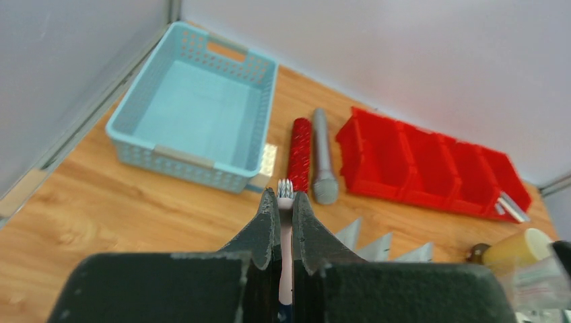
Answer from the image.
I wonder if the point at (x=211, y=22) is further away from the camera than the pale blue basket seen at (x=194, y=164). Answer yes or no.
yes
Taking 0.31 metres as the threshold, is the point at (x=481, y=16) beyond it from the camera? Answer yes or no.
yes
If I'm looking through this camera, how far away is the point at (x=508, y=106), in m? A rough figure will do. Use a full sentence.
Looking through the camera, the point at (x=508, y=106) is about 0.74 metres away.
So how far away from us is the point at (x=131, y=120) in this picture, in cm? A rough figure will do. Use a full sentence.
The range from the camera to the point at (x=131, y=120) is 45 centimetres.
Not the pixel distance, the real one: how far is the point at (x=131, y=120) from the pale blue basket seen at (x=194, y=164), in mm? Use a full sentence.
In the real scene, the point at (x=131, y=120) and the pale blue basket seen at (x=194, y=164) are separated by 146 millimetres, point to point.
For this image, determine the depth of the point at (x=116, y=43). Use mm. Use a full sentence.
The point at (x=116, y=43) lies at roughly 523 millimetres from the camera.
